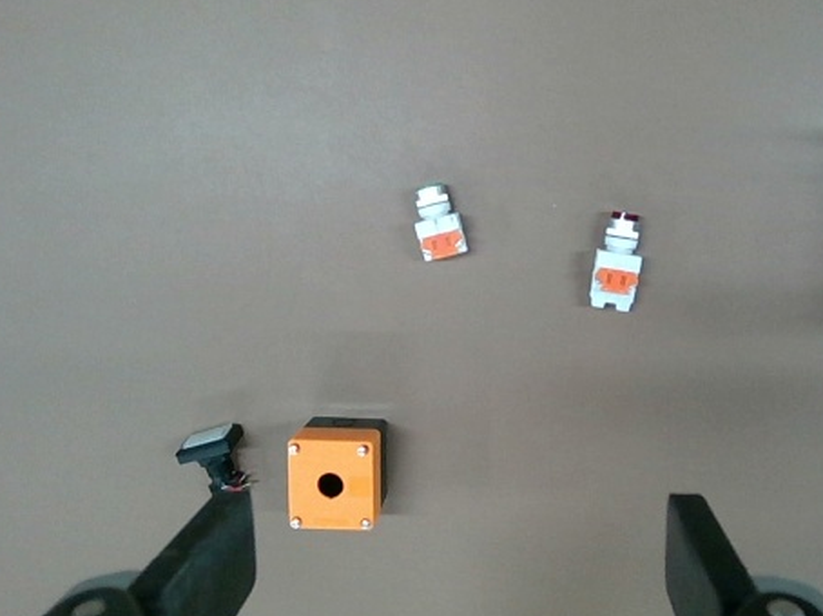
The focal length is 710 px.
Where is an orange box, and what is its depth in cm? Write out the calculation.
Pixel: (336, 452)
Opposite edges: (289, 473), (385, 473)
Span in the image = 385 - 289 = 96 px
Physical span ≈ 7.9 cm
Depth = focal length * physical span / span in the image = 710 * 7.9 / 96 = 58.4 cm
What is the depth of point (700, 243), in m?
0.62
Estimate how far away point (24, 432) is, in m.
0.65
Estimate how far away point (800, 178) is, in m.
0.61
